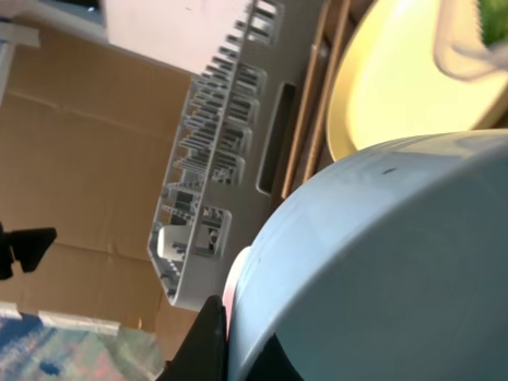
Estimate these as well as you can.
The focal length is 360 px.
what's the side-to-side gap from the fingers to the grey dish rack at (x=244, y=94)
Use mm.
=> Right by 19 millimeters.
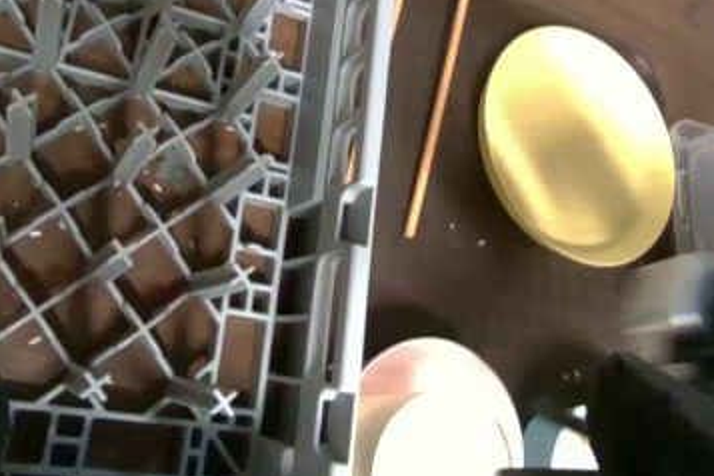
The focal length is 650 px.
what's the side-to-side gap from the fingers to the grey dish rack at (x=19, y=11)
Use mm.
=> Left by 146 millimeters.
